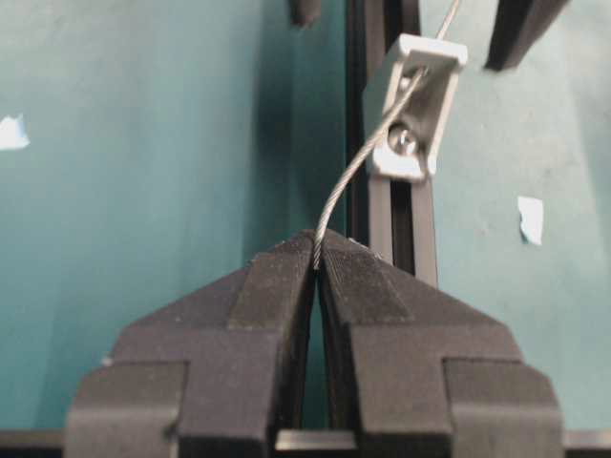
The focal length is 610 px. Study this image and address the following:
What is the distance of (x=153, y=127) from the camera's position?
7.69 inches

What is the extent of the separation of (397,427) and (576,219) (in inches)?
7.48

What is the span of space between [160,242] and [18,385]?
0.05 metres

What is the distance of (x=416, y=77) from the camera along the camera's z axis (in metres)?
0.16

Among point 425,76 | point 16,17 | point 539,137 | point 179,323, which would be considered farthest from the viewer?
point 539,137

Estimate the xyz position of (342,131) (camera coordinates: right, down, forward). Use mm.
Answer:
(16, -33, 214)

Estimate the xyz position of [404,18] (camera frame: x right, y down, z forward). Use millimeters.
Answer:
(34, -65, 191)

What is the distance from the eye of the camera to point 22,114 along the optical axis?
185 millimetres

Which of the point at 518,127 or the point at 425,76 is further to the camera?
the point at 518,127

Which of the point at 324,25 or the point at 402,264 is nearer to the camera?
the point at 402,264

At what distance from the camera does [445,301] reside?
105mm

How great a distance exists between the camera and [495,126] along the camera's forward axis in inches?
9.31

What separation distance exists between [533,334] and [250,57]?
0.450 ft

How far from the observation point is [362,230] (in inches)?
6.61

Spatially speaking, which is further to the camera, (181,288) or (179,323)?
(181,288)

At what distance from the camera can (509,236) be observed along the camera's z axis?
0.22 m

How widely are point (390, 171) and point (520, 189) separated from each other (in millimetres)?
85

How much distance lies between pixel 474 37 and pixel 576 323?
121mm

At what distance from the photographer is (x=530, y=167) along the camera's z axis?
23.4 cm

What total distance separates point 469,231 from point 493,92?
0.06m

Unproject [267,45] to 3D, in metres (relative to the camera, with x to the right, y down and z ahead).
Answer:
(-0.010, -0.065, 0.219)

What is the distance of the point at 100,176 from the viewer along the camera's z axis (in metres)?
0.18

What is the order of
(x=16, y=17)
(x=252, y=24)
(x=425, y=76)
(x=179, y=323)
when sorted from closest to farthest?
(x=179, y=323) → (x=425, y=76) → (x=16, y=17) → (x=252, y=24)
